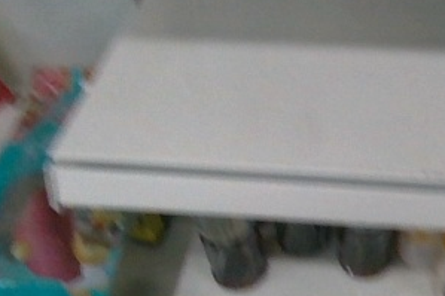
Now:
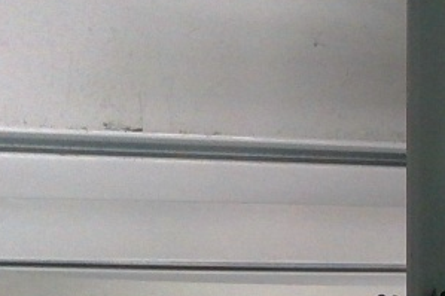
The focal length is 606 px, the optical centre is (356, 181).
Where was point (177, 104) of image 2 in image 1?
out of view
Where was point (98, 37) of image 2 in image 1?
[405, 129]
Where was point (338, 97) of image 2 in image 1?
out of view
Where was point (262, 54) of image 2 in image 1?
out of view
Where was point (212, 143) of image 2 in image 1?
out of view
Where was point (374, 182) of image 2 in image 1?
out of view
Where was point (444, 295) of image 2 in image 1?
on the gripper
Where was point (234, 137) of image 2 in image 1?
out of view
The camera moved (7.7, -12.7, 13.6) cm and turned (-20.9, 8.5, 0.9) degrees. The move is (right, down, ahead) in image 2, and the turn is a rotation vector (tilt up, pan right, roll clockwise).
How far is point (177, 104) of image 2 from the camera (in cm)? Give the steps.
Same point in image 1: out of view, so can't triangulate
Depth by eye ≈ 24.3 cm
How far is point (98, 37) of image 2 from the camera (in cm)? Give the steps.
Same point in image 1: (405, 129)
Lens distortion: small
Without the rotation = (405, 129) rotated by (20.9, -8.5, -0.9) degrees = (311, -112)
Parallax in x = 311 - 98 = 213 px
Pixels from centre = 311 - 356 = -45 px
Depth = (focal length × move right - pixels from centre × move ahead) / parallax = (606 × 7.7 - (-45) × 13.6) / 213 = (4666.2 - (-612)) / 213 = 5278.2 / 213 = 24.8 cm
